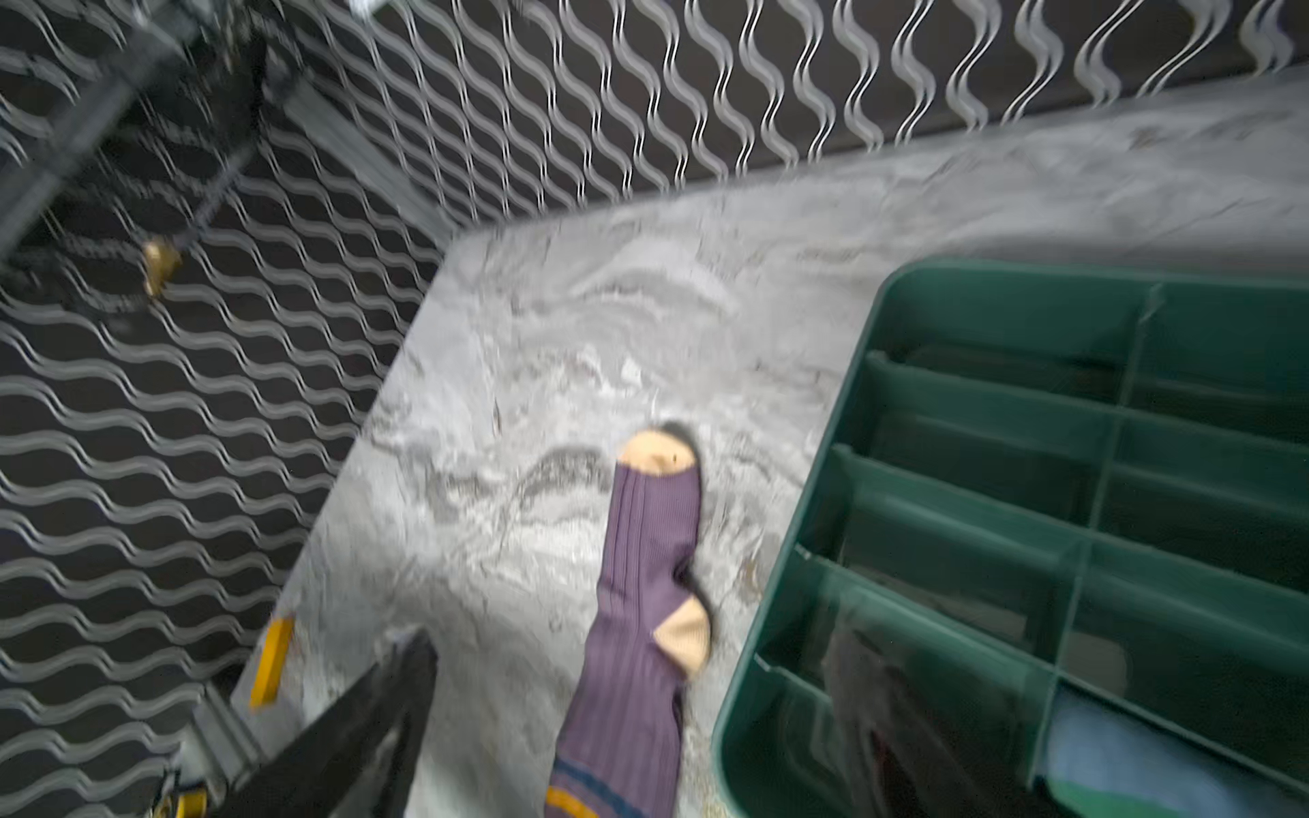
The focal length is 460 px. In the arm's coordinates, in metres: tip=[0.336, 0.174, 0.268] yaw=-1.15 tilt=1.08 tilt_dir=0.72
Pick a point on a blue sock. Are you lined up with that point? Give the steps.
Blue sock: pixel (1133, 771)
Going straight down, the gripper lands at: (808, 675)
Offset right in the image ≈ 0.115 m
Offset up in the image ≈ -0.032 m
Image right, in the arm's axes = (cos(yaw), sin(yaw)) = (cos(-1.15), sin(-1.15)) = (0.408, -0.913)
Image up, in the arm's axes = (-sin(yaw), cos(yaw)) = (0.913, 0.408)
Move = offset right × image right + offset up × image up = 0.115 × (0.408, -0.913) + (-0.032) × (0.913, 0.408) = (0.018, -0.118) m
New position = tip + move = (0.336, 0.174) + (0.018, -0.118) = (0.354, 0.056) m
Distance to move = √(0.018² + (-0.118)²) = 0.119 m
Lined up (within 0.02 m)? 0.119 ≥ 0.02, so no
